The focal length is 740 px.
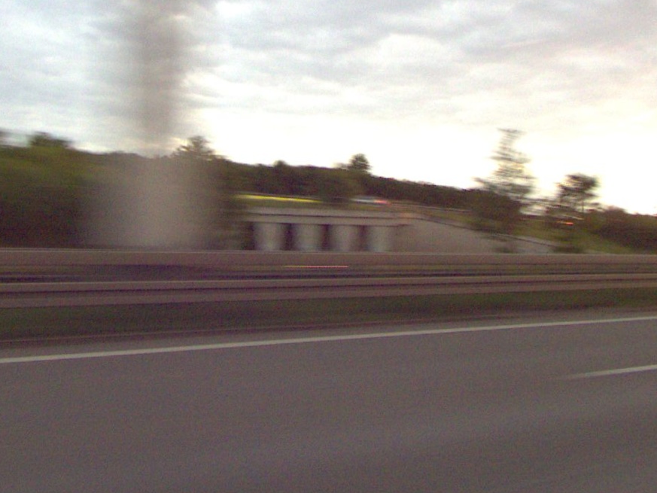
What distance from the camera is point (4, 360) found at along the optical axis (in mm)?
8231

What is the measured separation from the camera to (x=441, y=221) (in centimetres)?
8177

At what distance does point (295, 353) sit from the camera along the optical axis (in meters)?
9.42

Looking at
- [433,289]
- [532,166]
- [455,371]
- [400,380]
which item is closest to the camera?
[400,380]

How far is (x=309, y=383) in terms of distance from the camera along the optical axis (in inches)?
299

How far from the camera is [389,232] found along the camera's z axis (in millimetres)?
66519

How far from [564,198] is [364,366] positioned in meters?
55.7

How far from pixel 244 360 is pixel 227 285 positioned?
245 cm

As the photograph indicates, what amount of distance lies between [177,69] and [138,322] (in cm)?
432

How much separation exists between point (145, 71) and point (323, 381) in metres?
6.60

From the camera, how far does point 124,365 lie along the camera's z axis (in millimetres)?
8146

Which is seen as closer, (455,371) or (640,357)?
(455,371)

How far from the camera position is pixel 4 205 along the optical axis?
37001mm

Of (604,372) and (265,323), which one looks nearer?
(604,372)

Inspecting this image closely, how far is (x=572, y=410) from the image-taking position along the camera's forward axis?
6.96 metres

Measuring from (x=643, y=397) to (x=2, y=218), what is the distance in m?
39.6

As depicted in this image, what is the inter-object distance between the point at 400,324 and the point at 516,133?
46.6 m

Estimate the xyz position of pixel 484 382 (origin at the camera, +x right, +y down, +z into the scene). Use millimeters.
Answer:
(1589, 1353, 7945)

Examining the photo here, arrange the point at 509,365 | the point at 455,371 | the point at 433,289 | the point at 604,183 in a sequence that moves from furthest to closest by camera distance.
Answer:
the point at 604,183, the point at 433,289, the point at 509,365, the point at 455,371

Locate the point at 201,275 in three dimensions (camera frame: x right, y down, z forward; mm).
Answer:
(-2154, 458, 12270)

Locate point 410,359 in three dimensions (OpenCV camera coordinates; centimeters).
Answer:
(99, 135, 944)

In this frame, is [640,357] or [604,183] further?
[604,183]

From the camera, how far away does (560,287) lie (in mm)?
15978
